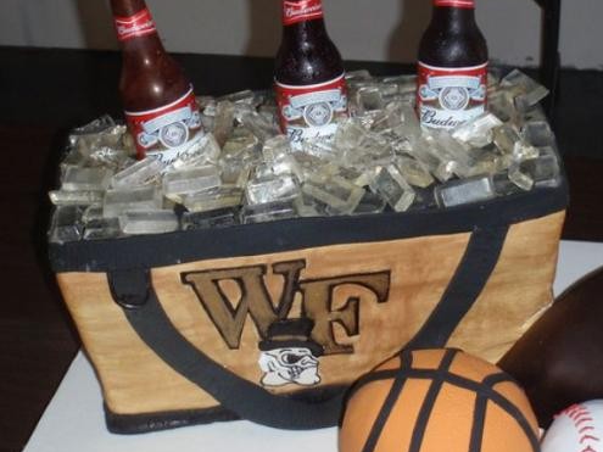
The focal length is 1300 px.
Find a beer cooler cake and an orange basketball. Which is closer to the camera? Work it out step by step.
Beer cooler cake: pixel (301, 303), depth ≈ 106.1 cm
Orange basketball: pixel (439, 444), depth ≈ 96.0 cm
Depths: 96.0 < 106.1
Closer: orange basketball
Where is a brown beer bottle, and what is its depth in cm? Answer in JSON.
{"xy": [451, 39], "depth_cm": 106.2}
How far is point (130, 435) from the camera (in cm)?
112.5
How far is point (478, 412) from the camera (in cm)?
97.3
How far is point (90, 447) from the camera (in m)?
1.12
